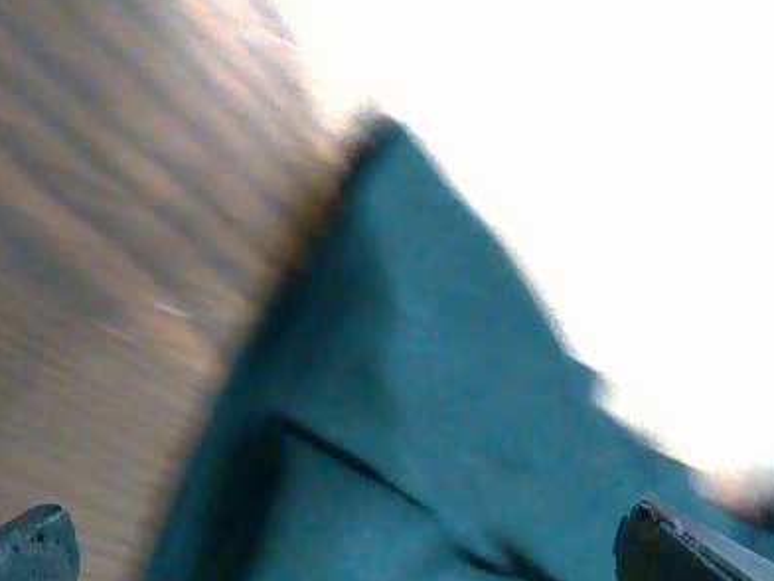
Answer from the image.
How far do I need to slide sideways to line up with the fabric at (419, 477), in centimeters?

right 2.0

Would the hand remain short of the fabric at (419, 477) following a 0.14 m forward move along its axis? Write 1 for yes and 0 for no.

0

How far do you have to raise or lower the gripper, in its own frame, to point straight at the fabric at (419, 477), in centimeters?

down 4.8

